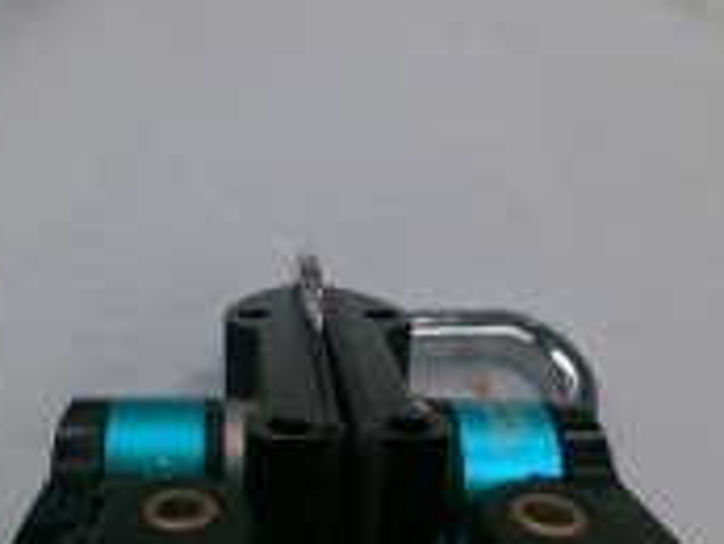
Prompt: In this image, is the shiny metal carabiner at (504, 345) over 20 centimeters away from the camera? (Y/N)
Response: N

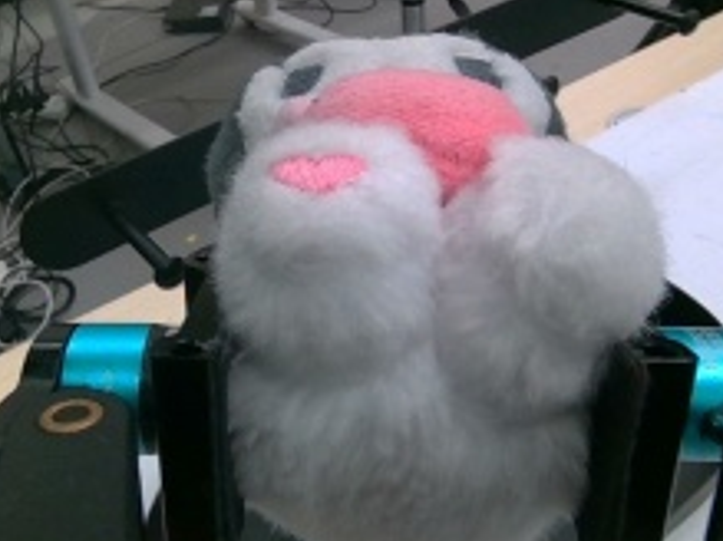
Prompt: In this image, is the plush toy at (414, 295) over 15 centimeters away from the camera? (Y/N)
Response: N

